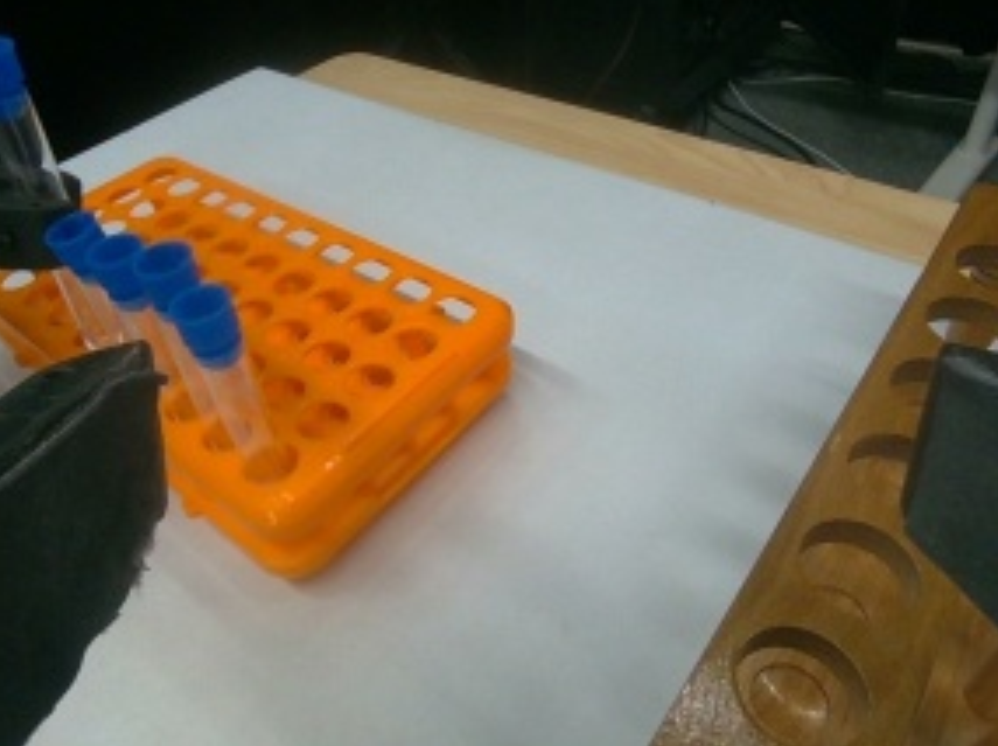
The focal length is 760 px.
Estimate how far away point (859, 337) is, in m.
0.321
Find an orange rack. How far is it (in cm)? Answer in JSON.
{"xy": [376, 337], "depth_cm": 28.1}
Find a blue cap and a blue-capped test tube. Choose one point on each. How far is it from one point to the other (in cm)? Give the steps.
Blue cap: pixel (204, 316), depth ≈ 19.6 cm
Blue-capped test tube: pixel (222, 383), depth ≈ 20.7 cm
Gap across the image ≈ 1.8 cm
Depth gap = 20.7 − 19.6 = 1.1 cm
Total distance = √(gap across the image² + depth gap²) = √(1.8² + 1.1²) = 2.1 cm
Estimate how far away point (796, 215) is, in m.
0.427
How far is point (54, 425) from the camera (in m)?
0.069
